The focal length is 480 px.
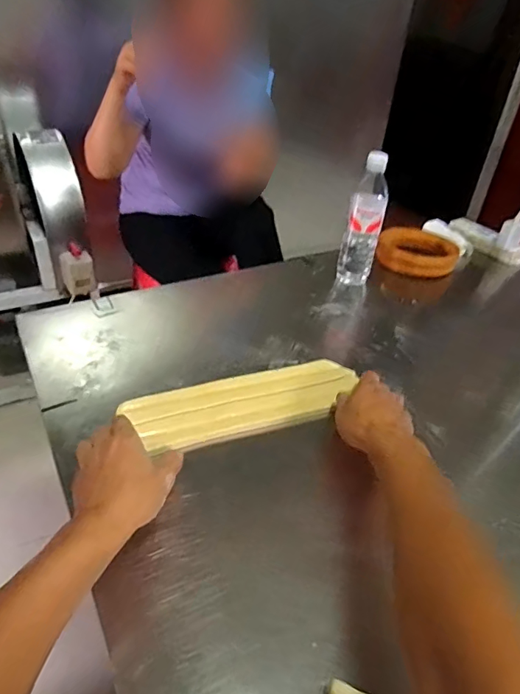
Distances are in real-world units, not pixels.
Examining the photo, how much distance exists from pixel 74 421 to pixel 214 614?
0.31 metres

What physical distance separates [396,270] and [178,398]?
543 mm

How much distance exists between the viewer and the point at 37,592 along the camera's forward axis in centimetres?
34.0

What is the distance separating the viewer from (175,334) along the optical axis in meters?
0.99

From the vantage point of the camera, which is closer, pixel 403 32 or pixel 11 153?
pixel 11 153

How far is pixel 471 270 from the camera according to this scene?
1127 millimetres

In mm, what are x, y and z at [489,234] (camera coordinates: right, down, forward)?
(525, -257, 1090)

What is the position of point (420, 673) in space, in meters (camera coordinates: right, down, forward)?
(0.098, 0.199, 0.292)

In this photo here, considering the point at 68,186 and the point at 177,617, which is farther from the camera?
the point at 68,186

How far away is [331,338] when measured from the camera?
3.270 feet

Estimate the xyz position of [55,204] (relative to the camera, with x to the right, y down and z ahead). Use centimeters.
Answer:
(-62.3, -43.5, 145.5)

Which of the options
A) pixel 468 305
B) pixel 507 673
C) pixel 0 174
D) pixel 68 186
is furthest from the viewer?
pixel 68 186

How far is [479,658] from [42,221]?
1.54m

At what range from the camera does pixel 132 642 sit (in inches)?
15.78

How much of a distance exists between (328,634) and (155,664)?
14.9 cm

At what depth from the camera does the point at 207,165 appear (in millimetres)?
1369

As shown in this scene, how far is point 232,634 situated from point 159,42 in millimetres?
1271

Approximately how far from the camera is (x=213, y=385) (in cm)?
65.5

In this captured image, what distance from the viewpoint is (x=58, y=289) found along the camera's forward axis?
157.8 cm

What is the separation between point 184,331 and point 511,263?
0.74 m

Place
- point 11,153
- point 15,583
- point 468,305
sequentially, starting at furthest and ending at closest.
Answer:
point 11,153, point 468,305, point 15,583

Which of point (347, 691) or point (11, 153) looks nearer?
point (347, 691)

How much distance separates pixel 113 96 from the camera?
104.8 centimetres
